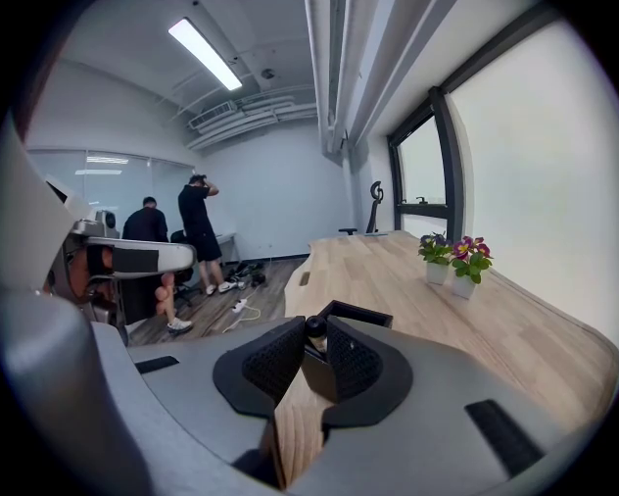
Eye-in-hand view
lens-to-pixel <269, 228> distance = 9.9 feet
farther object (the pen holder at pixel <359, 315> | pixel <420, 202>) = Pixel <420, 202>
sensor-to-pixel <283, 262> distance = 10.0 feet
Euclidean the pen holder at pixel <359, 315>–pixel <420, 202> = 4.9 feet
distance camera to pixel <208, 205> = 9.8 feet
distance camera to pixel <241, 297> = 6.1 feet
sensor-to-pixel <299, 137> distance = 8.0 feet
